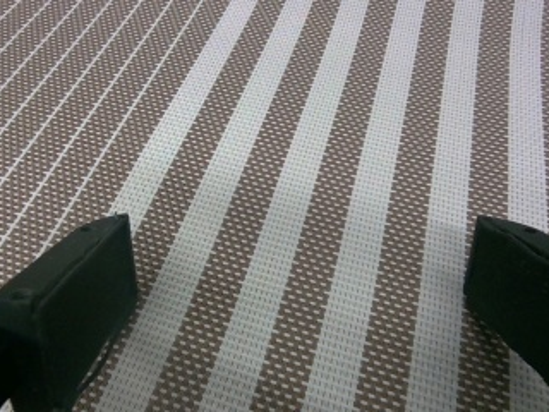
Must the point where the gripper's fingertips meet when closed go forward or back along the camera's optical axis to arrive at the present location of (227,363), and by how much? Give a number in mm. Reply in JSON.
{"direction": "back", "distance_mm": 23}

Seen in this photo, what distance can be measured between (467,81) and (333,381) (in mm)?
113

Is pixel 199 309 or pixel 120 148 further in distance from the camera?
pixel 120 148

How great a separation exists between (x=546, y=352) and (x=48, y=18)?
0.642 feet

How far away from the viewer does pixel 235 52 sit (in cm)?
14.2

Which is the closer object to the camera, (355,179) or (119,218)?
(119,218)

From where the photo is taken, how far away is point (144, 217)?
0.356 ft

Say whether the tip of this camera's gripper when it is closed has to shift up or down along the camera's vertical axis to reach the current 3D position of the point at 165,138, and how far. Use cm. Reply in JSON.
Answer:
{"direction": "up", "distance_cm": 2.9}

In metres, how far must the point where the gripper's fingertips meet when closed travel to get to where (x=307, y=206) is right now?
0.007

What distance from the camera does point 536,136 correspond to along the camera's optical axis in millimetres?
124

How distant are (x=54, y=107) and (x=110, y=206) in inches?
1.92

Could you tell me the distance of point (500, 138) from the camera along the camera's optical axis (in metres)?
0.12

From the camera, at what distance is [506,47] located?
0.14m

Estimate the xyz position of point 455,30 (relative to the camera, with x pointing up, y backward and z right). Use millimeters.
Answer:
(70, -149, 72)

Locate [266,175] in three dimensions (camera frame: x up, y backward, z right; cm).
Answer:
(0.9, -11.6, -0.2)

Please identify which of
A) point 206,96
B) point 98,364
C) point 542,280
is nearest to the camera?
point 542,280

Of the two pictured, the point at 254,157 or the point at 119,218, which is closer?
the point at 119,218

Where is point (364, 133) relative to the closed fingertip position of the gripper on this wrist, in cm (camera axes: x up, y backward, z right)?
(3.1, -1.2, 2.4)

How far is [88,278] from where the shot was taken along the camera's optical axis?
0.07m

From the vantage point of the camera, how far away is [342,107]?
130mm

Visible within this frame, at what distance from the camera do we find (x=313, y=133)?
124 mm

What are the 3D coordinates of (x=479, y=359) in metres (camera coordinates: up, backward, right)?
(-0.035, -0.085, 0.046)

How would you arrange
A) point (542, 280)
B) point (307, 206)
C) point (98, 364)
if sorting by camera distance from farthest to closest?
1. point (307, 206)
2. point (98, 364)
3. point (542, 280)

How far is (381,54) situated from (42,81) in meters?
0.13

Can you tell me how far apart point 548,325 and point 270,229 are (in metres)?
0.07

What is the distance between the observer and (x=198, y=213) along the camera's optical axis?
109 millimetres

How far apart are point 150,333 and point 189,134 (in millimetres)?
64
